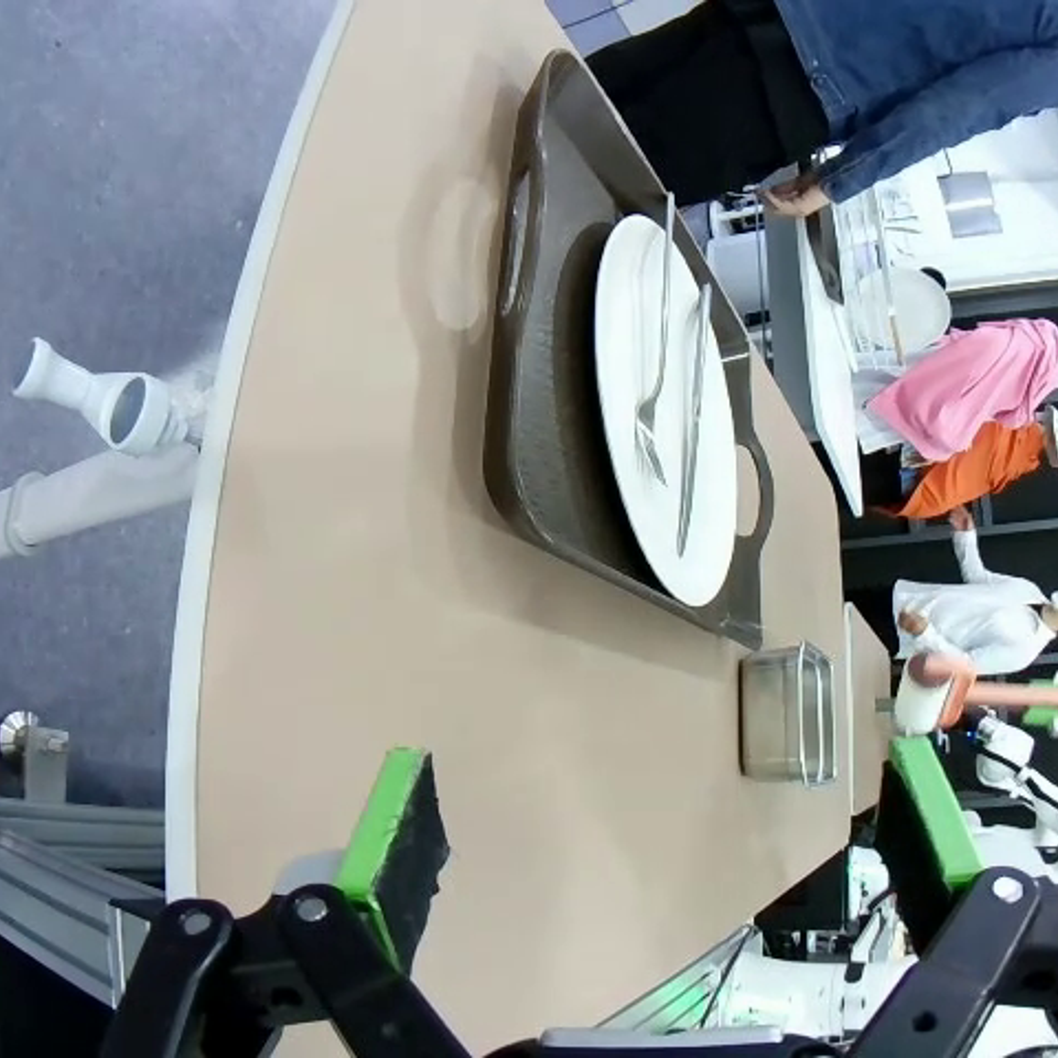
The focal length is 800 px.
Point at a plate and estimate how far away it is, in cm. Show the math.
Pixel: (671, 406)
Opposite edges: (635, 216), (695, 606)
Apparent span = √((695 − 635)² + (606 − 216)²) = 395 px
True span ≈ 24.7 cm
Distance = focal length × true span / apparent span = 800 × 24.7 / 395 = 50.0 cm
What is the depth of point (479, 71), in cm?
35.0
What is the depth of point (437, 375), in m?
0.308
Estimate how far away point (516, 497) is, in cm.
32.1
